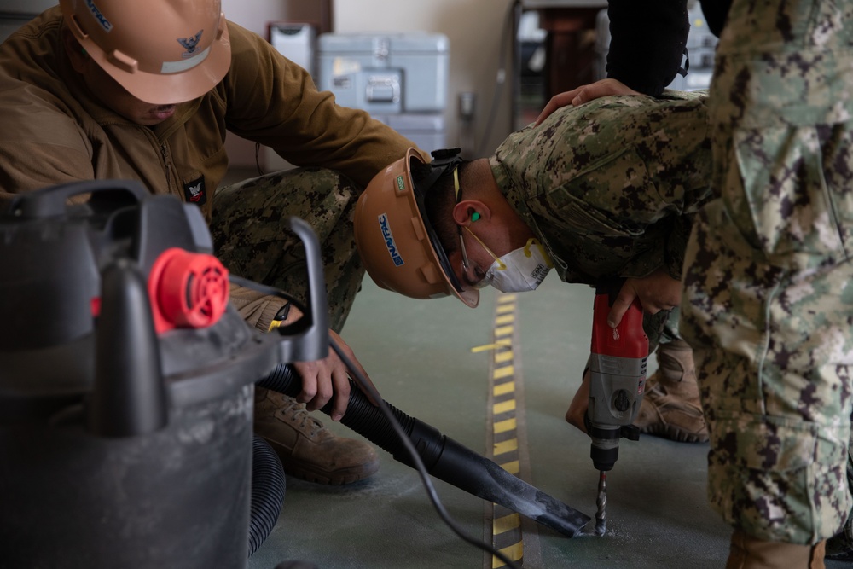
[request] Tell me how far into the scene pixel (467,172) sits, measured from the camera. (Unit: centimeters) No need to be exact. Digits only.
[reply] 219
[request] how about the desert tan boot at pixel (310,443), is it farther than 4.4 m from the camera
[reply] No
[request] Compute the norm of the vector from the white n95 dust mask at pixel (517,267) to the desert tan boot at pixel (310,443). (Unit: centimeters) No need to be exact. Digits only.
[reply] 50
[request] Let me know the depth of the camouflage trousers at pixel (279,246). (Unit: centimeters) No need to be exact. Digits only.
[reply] 234
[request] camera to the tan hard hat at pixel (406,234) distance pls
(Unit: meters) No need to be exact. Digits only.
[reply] 2.12
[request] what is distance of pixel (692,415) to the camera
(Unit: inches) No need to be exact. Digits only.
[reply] 96
